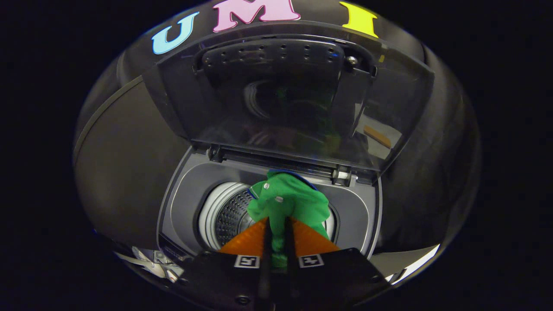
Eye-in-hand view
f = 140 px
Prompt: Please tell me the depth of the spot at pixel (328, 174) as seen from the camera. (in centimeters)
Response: I'd say 26.3 cm.

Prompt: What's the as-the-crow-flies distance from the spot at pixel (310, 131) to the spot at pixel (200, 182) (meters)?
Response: Roughly 0.261 m in a straight line.

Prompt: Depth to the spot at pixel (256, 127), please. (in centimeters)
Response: The depth is 21.8 cm.

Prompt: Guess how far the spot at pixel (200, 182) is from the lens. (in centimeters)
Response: The camera is 27.4 cm from the spot at pixel (200, 182).

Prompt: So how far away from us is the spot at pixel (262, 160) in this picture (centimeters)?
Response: Roughly 28.2 cm from the viewpoint.

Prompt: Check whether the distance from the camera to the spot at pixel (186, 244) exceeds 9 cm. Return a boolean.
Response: True

